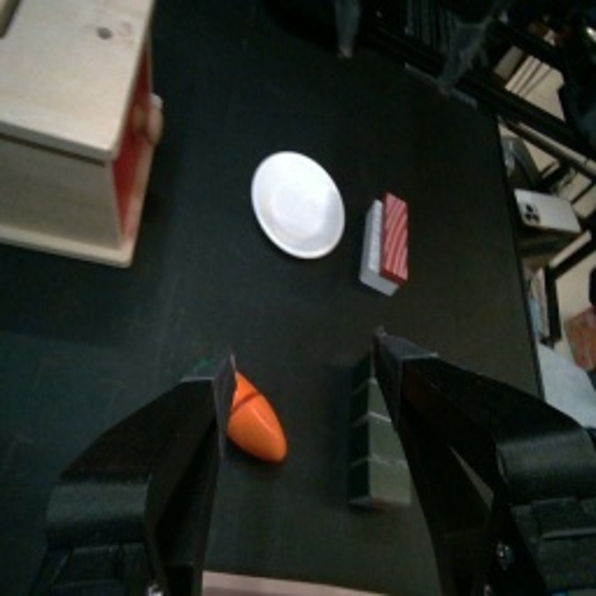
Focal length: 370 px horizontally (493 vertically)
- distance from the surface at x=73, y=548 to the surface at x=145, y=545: 0.014 meters
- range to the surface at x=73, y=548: 0.068 meters
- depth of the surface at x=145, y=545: 0.069 meters
